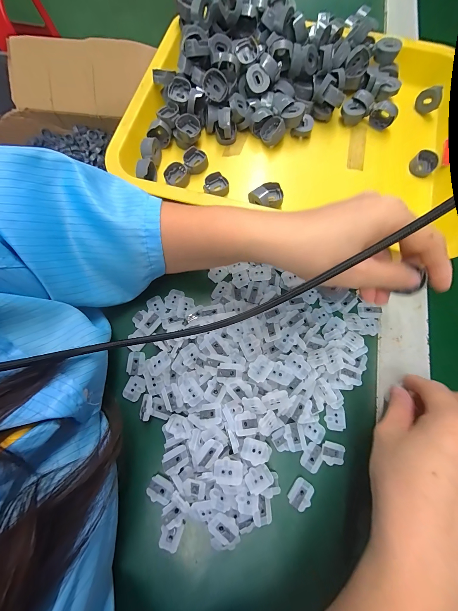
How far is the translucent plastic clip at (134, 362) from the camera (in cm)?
23.5
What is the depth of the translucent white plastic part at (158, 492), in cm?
20.6
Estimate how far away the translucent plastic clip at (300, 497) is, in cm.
20.6
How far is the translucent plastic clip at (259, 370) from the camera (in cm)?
20.8
